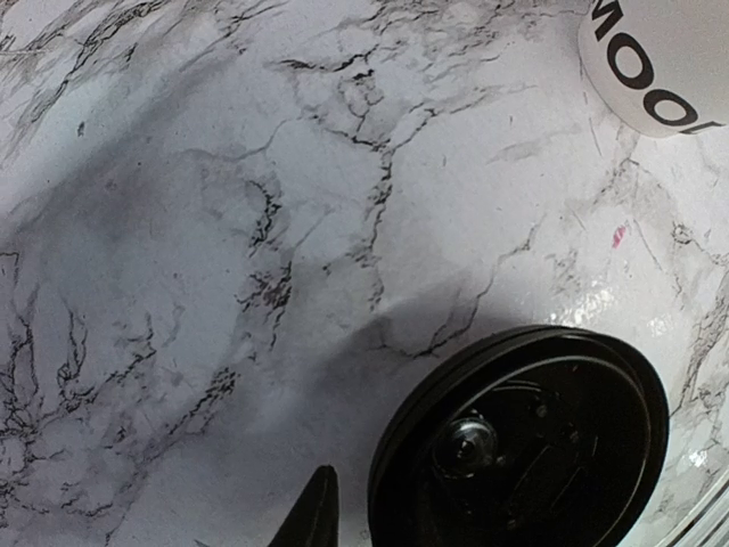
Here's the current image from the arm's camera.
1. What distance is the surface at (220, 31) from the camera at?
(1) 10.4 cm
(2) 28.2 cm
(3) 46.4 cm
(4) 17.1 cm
(1)
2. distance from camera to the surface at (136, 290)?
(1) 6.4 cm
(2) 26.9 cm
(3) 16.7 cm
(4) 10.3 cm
(4)
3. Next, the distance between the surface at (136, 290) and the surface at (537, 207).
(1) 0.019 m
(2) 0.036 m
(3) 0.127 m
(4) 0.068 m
(3)
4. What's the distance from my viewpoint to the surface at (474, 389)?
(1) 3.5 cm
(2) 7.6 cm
(2)
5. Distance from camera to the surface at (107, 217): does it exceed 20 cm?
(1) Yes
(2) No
(2)
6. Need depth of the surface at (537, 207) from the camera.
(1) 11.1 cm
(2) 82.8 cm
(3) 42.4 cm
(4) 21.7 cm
(1)
